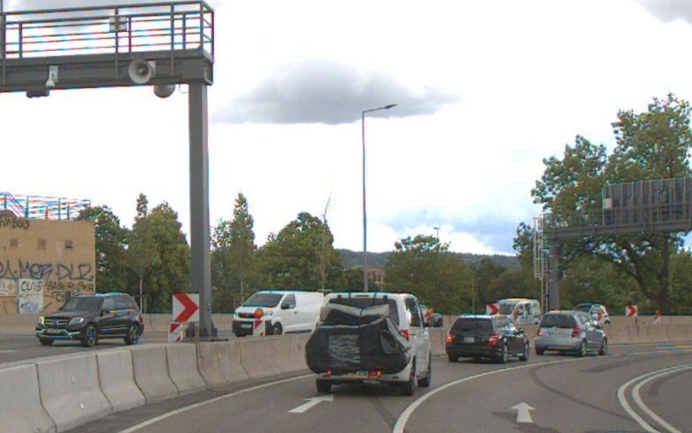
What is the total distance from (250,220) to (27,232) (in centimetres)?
1616

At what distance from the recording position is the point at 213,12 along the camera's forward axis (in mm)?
30552

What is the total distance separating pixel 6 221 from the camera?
57778mm

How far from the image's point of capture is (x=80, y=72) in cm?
3026

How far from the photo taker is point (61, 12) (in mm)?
30318

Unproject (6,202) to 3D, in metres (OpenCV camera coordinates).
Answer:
(-13.90, -0.57, 58.13)

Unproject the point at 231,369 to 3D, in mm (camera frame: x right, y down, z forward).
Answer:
(-2328, 2964, 29050)

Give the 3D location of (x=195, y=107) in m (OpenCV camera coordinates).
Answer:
(-3.13, -2.17, 29.91)

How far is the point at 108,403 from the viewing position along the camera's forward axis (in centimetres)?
2042

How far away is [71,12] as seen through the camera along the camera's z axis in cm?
3029

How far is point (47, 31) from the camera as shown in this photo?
30.3 metres

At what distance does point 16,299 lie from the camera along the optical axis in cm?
5788

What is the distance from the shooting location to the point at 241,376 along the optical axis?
29325mm
